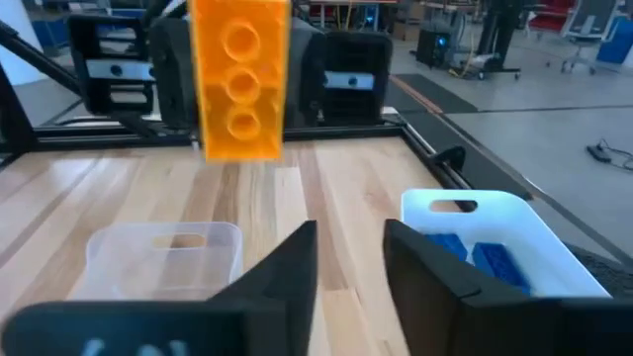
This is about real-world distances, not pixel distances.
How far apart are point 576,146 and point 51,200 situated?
3.525 metres

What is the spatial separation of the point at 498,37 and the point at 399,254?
5.735 meters

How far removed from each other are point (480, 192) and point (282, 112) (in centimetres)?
31.7

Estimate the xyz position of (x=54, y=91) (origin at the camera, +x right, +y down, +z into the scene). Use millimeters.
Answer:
(-2829, -925, 3372)

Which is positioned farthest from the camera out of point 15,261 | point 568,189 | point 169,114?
point 568,189

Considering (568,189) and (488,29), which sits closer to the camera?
(568,189)

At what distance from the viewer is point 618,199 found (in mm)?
2122

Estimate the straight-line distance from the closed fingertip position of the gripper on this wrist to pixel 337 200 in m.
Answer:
0.377

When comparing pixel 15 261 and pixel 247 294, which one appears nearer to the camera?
pixel 247 294

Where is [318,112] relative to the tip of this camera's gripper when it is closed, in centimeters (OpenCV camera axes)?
(-1.1, -5.9, 8.9)

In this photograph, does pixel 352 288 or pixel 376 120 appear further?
pixel 352 288

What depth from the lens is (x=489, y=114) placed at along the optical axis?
3403 mm

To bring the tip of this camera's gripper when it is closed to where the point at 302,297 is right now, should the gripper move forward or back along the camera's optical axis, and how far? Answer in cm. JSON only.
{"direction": "back", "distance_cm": 3.3}

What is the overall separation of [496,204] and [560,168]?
2.662 metres

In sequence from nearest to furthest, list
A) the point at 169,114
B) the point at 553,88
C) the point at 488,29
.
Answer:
1. the point at 169,114
2. the point at 553,88
3. the point at 488,29

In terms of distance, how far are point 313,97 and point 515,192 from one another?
237.4 cm

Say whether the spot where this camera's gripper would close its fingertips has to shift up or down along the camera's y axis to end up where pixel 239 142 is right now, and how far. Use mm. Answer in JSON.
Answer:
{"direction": "up", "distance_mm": 33}

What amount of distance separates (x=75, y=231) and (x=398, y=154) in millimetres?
524

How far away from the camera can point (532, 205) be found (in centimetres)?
204.8

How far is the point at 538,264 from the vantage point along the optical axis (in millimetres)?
325

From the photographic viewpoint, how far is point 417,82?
433.1 cm

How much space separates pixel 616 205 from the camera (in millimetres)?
2056

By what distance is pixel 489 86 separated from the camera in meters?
4.285

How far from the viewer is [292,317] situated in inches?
2.57

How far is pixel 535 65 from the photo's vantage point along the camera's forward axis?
5.192 metres

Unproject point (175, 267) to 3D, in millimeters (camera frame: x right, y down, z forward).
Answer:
(-166, 103, 366)

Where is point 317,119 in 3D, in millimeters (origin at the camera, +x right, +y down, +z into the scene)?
(-1, -39, 211)
